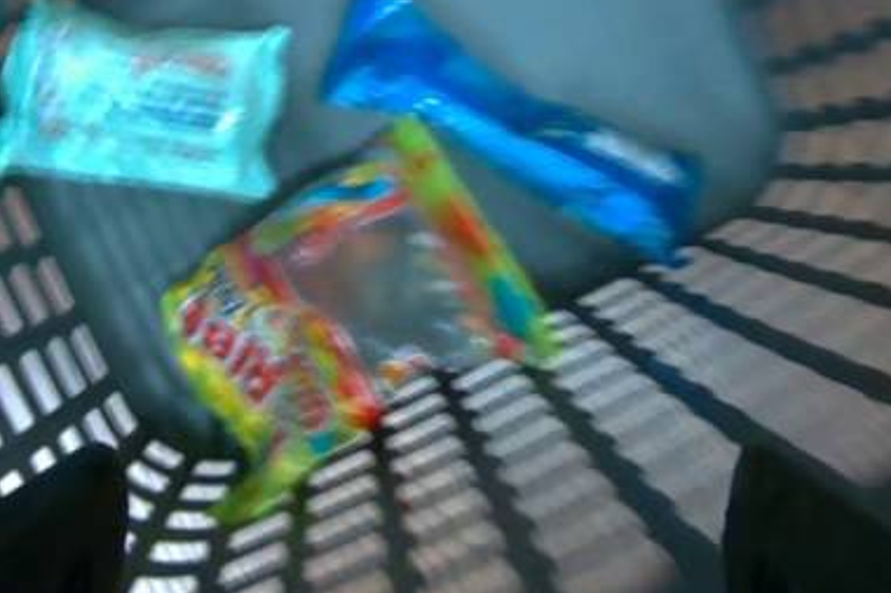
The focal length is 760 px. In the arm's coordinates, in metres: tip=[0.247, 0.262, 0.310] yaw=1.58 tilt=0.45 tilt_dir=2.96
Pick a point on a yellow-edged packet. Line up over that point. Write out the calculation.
Yellow-edged packet: at (343, 301)
Where the gripper would land: (360, 284)
Offset right in the picture ≈ -0.007 m
Offset up in the picture ≈ -0.007 m
Picture right, in the arm's axes = (cos(yaw), sin(yaw)) = (cos(1.58), sin(1.58)) = (-0.009, 1.000)
Picture up, in the arm's axes = (-sin(yaw), cos(yaw)) = (-1.000, -0.009)
Move = offset right * picture right + offset up * picture up = -0.007 * (-0.009, 1.000) + (-0.007) * (-1.000, -0.009) = (0.007, -0.007) m
Target = tip + move = (0.247, 0.262) + (0.007, -0.007) = (0.254, 0.255) m
Distance to move = sqrt(0.007^2 + (-0.007)^2) = 0.010 m
Lined up before moving (within 0.02 m)? 0.010 < 0.02, so yes
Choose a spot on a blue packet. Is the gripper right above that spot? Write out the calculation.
Blue packet: at (519, 146)
Where the gripper would land: (360, 284)
Offset right in the picture ≈ 0.075 m
Offset up in the picture ≈ 0.065 m
Picture right, in the arm's axes = (cos(yaw), sin(yaw)) = (cos(1.58), sin(1.58)) = (-0.009, 1.000)
Picture up, in the arm's axes = (-sin(yaw), cos(yaw)) = (-1.000, -0.009)
Move = offset right * picture right + offset up * picture up = 0.075 * (-0.009, 1.000) + 0.065 * (-1.000, -0.009) = (-0.066, 0.074) m
Target = tip + move = (0.247, 0.262) + (-0.066, 0.074) = (0.181, 0.336) m
Distance to move = sqrt((-0.066)^2 + 0.074^2) = 0.099 m
Lined up (within 0.02 m)? 0.099 >= 0.02, so no
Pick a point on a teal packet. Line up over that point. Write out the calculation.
Teal packet: at (134, 92)
Where the gripper would land: (360, 284)
Offset right in the picture ≈ -0.102 m
Offset up in the picture ≈ 0.087 m
Picture right, in the arm's axes = (cos(yaw), sin(yaw)) = (cos(1.58), sin(1.58)) = (-0.009, 1.000)
Picture up, in the arm's axes = (-sin(yaw), cos(yaw)) = (-1.000, -0.009)
Move = offset right * picture right + offset up * picture up = -0.102 * (-0.009, 1.000) + 0.087 * (-1.000, -0.009) = (-0.086, -0.103) m
Target = tip + move = (0.247, 0.262) + (-0.086, -0.103) = (0.161, 0.159) m
Distance to move = sqrt((-0.086)^2 + (-0.103)^2) = 0.134 m
Lined up before moving (within 0.02 m)? 0.134 >= 0.02, so no
